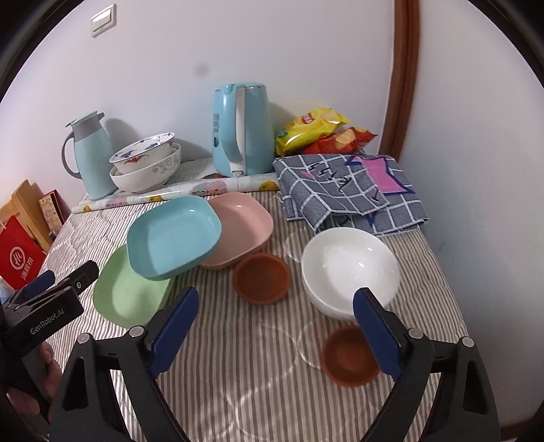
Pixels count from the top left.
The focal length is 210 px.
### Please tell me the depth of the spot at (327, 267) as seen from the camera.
~26.3 centimetres

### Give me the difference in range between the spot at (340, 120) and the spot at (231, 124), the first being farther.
~9.2 centimetres

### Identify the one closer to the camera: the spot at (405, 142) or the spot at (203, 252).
The spot at (203, 252)

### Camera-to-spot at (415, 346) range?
~5.8 centimetres

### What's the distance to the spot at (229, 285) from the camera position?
~27.6 centimetres

